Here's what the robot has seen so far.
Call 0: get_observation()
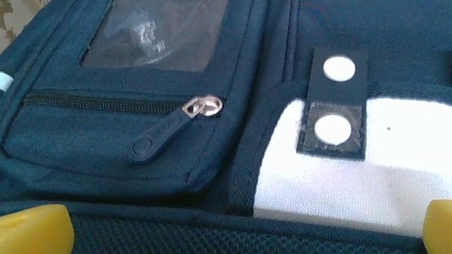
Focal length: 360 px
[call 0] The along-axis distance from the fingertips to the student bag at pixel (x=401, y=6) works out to 10.8 cm.
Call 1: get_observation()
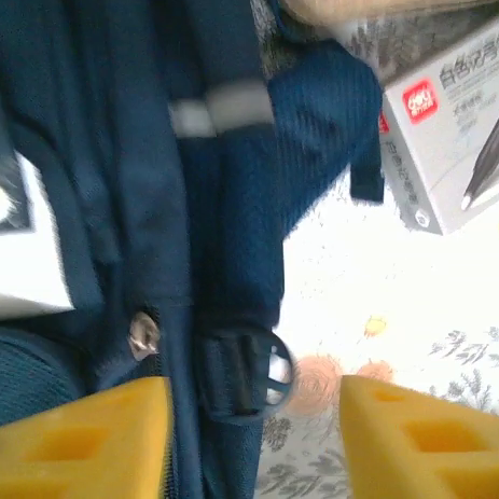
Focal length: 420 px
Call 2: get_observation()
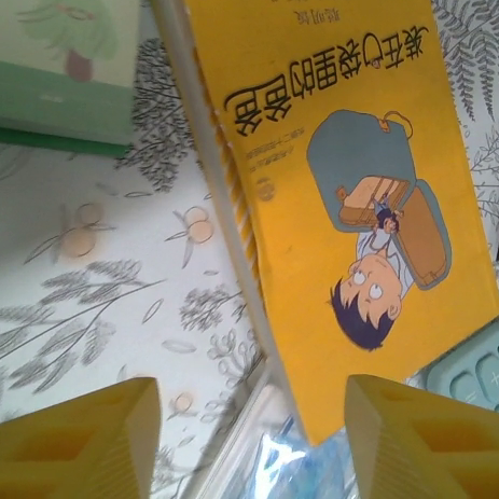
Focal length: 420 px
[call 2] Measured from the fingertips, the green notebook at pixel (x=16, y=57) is 12.4 cm away.
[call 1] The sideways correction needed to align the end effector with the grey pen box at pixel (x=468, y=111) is 10.7 cm to the right.
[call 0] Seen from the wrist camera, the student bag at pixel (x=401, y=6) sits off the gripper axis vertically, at 3.2 cm up.
